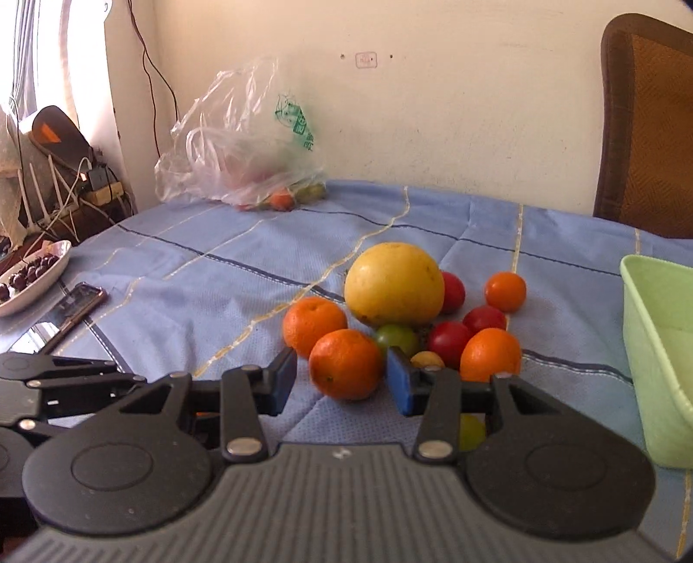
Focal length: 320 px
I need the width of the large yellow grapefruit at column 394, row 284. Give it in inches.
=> approx. 2.5 inches
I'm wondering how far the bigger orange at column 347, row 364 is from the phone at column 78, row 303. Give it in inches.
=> approx. 13.0 inches
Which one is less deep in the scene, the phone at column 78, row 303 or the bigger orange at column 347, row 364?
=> the bigger orange
